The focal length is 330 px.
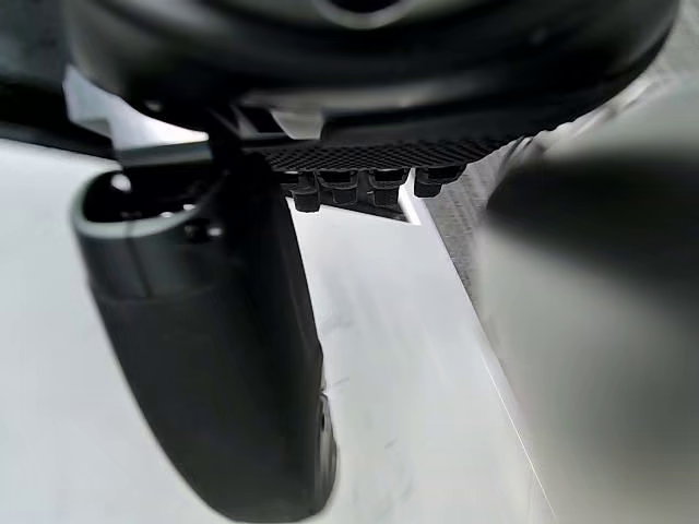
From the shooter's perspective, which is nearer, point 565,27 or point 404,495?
point 565,27

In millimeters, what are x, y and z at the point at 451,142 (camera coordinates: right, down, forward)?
(19, -25, 66)

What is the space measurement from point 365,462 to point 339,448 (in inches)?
1.10

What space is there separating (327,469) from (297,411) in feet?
0.121

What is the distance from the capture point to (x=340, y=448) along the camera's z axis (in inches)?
8.38

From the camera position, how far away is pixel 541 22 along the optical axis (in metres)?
0.044

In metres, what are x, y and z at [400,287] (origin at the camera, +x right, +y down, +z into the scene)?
(0.056, 0.027, 0.414)

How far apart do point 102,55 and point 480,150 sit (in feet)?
0.222

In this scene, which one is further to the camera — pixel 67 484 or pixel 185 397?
pixel 67 484

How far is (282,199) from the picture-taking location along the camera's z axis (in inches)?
2.62

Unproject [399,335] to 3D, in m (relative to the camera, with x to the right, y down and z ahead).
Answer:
(0.047, 0.076, 0.356)

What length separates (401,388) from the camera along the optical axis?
1.021 feet

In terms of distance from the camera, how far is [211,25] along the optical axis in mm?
41

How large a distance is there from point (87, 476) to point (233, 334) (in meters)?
0.142

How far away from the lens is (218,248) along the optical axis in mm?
45

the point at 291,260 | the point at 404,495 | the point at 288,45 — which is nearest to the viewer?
the point at 288,45

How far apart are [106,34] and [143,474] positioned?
6.68 inches

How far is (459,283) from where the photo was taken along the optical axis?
62.2cm

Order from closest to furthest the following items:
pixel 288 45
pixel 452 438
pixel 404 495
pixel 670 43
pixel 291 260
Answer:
pixel 288 45 < pixel 291 260 < pixel 404 495 < pixel 452 438 < pixel 670 43

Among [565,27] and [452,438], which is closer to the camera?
[565,27]

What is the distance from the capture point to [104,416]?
5.65 inches

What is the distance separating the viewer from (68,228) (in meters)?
0.161

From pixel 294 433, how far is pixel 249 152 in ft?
0.170
